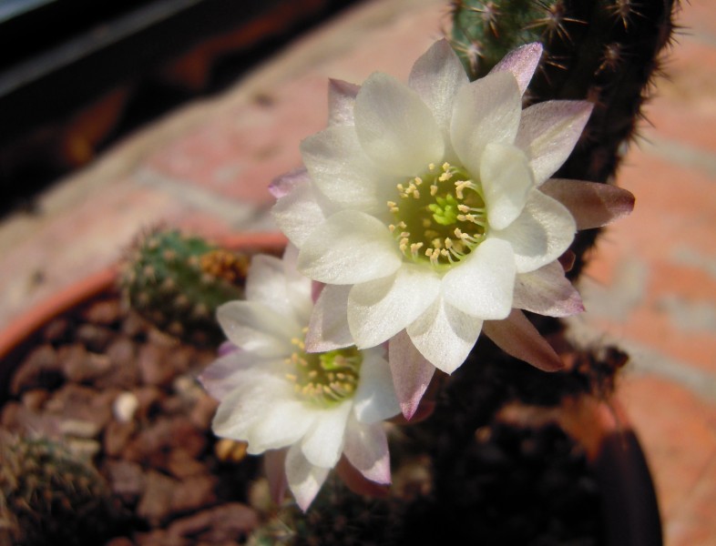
For the green cactus segment @ [181, 283], the width is 1.6 centimeters.
For the pink-tipped petal @ [590, 201], the width is 0.5 centimeters.
For the white flower petal @ [350, 250], the width is 0.8 centimeters.
